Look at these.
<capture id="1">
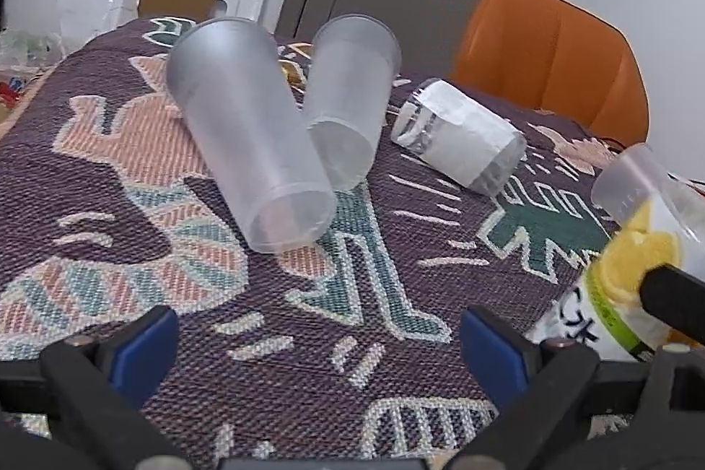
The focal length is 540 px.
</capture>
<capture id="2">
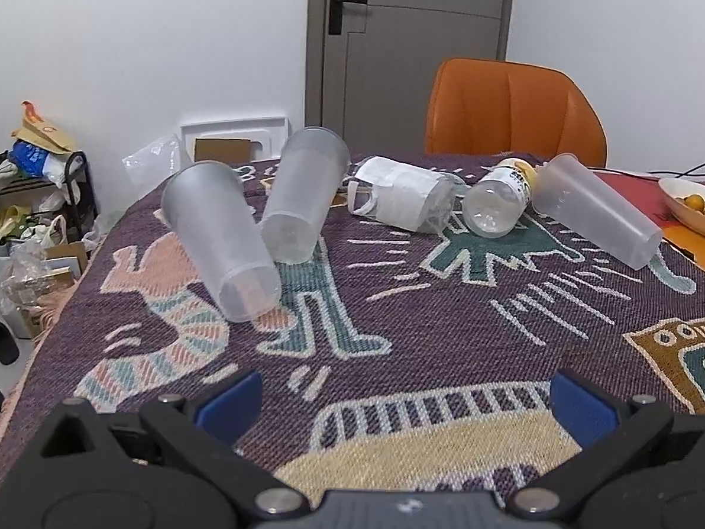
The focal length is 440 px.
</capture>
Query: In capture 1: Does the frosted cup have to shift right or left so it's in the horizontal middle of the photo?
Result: Right
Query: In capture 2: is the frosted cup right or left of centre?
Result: Left
